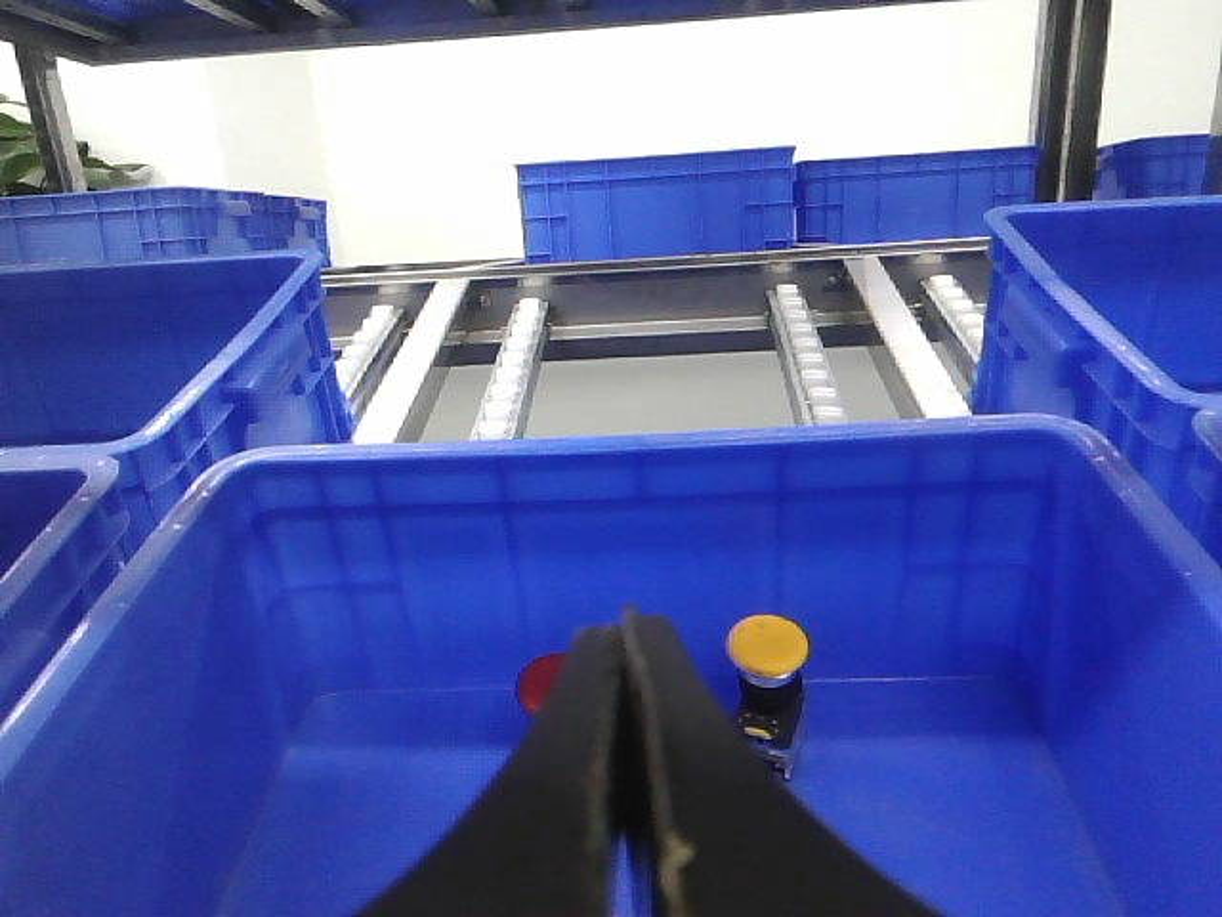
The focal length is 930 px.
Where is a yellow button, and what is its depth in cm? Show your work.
Position in the image: (766, 644)
Edges: (728, 646), (808, 646)
Apparent size = 808 − 728 = 80 px
True size ≈ 3.7 cm
Distance = focal length × true size ÷ apparent size = 930 × 3.7 ÷ 80 = 43.0 cm
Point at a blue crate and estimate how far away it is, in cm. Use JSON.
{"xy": [936, 195], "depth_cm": 163.3}
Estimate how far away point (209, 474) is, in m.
0.457
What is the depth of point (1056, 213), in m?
0.698
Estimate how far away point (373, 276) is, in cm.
113.8
